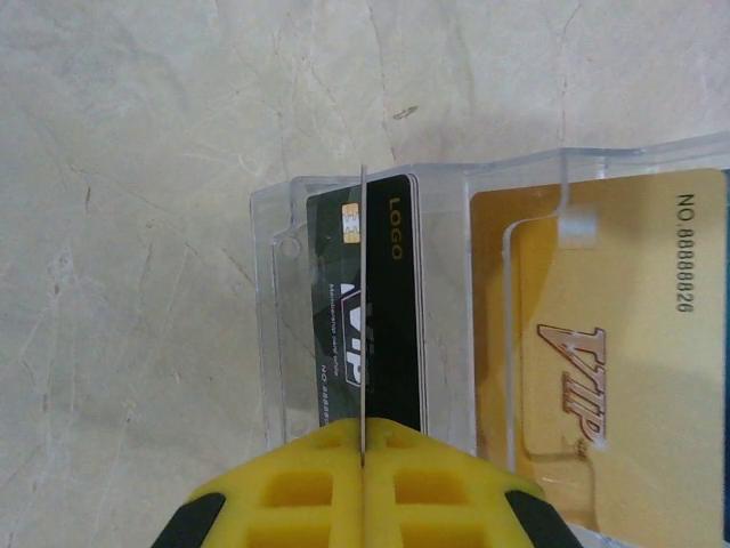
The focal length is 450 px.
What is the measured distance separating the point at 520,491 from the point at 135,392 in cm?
11.6

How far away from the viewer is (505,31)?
17.9 centimetres

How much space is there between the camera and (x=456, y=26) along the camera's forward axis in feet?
0.560

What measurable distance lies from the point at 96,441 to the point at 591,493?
0.136m

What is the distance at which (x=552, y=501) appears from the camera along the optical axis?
0.372 feet

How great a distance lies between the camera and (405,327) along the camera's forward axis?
107 mm

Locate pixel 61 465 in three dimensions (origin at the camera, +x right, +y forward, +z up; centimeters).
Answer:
(-8.6, 12.8, -5.5)

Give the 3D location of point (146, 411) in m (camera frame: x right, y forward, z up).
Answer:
(-0.065, 0.136, -0.042)

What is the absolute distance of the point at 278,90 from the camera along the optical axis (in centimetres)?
14.6

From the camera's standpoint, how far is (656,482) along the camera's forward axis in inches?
3.92

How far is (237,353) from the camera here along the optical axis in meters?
0.145

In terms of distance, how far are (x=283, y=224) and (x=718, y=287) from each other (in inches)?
4.58

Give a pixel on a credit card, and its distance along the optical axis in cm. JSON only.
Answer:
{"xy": [362, 298], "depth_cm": 11.5}

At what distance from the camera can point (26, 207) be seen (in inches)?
4.80

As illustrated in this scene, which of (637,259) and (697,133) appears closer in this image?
(637,259)

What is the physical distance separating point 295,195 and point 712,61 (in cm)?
23.5

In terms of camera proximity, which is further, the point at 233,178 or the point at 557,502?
the point at 233,178

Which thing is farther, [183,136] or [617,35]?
[617,35]
